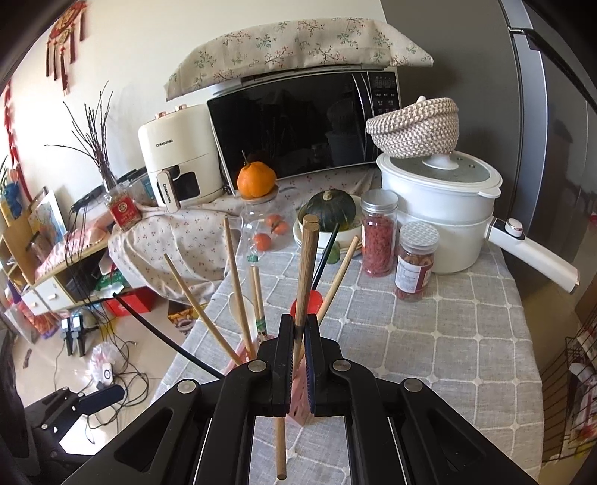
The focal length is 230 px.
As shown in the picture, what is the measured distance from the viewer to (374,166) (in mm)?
569

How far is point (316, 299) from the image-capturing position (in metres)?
0.186

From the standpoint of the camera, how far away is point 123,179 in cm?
60.2

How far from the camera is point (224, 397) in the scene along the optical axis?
61 millimetres

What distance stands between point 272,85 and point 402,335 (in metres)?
0.537

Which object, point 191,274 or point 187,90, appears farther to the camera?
point 191,274

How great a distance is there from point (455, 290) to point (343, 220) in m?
0.243

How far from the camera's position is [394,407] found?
62 mm

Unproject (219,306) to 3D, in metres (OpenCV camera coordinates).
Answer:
(-0.154, 0.083, 0.415)

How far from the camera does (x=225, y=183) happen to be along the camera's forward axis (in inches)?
24.38

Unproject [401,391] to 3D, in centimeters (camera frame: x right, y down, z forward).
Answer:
(3.4, 4.4, 6.4)

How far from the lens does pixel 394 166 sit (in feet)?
1.076

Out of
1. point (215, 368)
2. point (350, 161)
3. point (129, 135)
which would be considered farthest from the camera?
point (129, 135)

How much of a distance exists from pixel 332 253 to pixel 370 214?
0.298 ft

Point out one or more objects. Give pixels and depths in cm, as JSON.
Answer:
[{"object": "microwave", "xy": [298, 126], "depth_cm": 45.7}, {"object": "white pot", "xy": [440, 208], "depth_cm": 28.1}]

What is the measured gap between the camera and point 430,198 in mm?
281

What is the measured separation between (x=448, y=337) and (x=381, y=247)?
0.180 metres

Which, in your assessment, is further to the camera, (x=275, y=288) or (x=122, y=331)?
(x=122, y=331)
